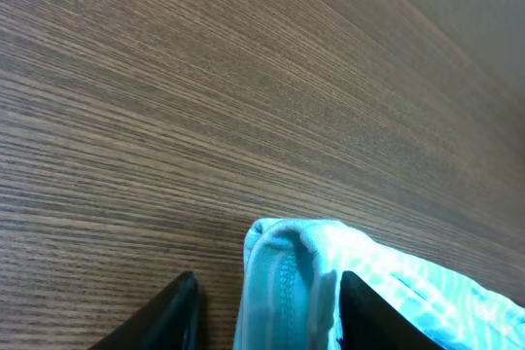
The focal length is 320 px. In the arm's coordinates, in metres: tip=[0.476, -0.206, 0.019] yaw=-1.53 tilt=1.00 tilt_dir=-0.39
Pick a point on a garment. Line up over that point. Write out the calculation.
Garment: pixel (294, 327)
Where the gripper would land: (256, 288)
Gap right in the image ≈ 0.013 m
Gap up in the image ≈ -0.012 m
Image right, in the arm's axes = (cos(yaw), sin(yaw)) = (cos(-1.53), sin(-1.53)) = (0.041, -0.999)
Image up, in the arm's axes = (-sin(yaw), cos(yaw)) = (0.999, 0.041)
Move = gap right × image right + gap up × image up = 0.013 × (0.041, -0.999) + (-0.012) × (0.999, 0.041) = (-0.011, -0.013) m
New position = tip + move = (0.476, -0.206) + (-0.011, -0.013) = (0.465, -0.219) m
Length of the move = √((-0.011)² + (-0.013)²) = 0.017 m
Lined up already (within 0.02 m)? 0.017 < 0.02, so yes
